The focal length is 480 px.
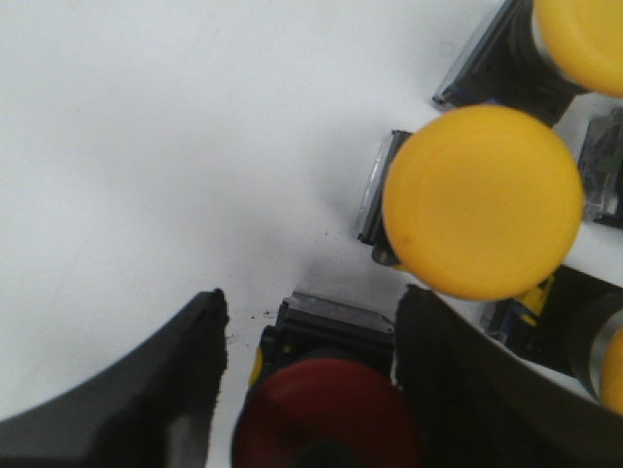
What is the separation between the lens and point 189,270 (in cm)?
16.9

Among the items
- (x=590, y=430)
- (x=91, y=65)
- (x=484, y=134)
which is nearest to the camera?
(x=590, y=430)

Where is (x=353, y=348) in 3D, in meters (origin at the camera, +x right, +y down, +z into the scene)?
(0.011, 0.036, 0.128)

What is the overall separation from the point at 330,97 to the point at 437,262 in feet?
0.299

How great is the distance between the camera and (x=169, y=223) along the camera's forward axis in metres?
0.168

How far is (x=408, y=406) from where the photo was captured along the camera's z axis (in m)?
0.097

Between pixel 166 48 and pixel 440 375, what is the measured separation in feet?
0.448

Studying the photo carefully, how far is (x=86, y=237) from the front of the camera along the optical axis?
0.551ft

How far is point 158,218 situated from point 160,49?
5.8 centimetres

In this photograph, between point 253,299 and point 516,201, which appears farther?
point 253,299

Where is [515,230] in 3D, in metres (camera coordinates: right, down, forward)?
(0.039, 0.003, 0.092)

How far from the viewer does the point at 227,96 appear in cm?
16.6

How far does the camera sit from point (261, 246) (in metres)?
0.168

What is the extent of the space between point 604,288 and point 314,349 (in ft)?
0.270

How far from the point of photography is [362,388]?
9.5 centimetres

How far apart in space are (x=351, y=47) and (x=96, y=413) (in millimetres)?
138

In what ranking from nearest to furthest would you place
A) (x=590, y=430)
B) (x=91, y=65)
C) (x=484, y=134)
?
(x=590, y=430) < (x=484, y=134) < (x=91, y=65)

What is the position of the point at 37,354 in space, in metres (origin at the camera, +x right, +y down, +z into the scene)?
(-0.097, 0.050, 0.169)

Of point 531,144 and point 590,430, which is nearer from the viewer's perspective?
point 590,430

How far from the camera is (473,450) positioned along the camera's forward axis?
0.255ft

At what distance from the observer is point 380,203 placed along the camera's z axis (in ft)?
0.435

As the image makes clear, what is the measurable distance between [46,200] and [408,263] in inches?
5.28

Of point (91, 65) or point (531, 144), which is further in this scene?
point (91, 65)
